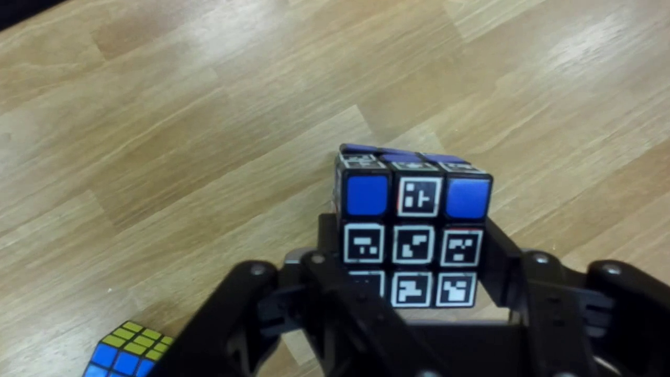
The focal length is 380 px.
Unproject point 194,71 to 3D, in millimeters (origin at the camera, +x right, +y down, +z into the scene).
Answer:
(-74, -63, 203)

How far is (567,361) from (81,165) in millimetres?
217

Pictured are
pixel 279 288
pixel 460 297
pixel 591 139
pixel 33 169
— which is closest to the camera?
pixel 279 288

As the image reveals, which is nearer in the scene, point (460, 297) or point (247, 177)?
point (460, 297)

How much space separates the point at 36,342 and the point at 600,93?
33.5 cm

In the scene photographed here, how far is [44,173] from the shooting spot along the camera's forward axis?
0.637ft

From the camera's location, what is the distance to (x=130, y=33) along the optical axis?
0.200 metres

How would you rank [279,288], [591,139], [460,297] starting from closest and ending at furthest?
[279,288] → [460,297] → [591,139]

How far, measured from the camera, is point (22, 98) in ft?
0.634

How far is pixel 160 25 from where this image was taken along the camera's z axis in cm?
20.1

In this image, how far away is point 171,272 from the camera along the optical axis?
0.200 metres

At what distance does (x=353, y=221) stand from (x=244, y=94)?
4.17 inches

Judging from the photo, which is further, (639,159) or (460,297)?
(639,159)

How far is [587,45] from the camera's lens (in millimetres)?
226

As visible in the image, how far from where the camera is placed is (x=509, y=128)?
0.724ft

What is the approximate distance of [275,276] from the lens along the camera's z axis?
0.384ft

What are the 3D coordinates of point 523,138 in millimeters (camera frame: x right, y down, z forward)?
(109, -30, 222)

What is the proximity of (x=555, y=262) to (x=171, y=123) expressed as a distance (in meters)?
0.184

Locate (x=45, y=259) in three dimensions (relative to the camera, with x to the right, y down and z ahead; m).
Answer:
(-0.146, 0.035, 0.193)

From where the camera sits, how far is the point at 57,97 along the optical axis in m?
0.195

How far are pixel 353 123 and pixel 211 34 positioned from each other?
89mm

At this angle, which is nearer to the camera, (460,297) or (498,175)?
(460,297)

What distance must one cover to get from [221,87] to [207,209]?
0.065 m
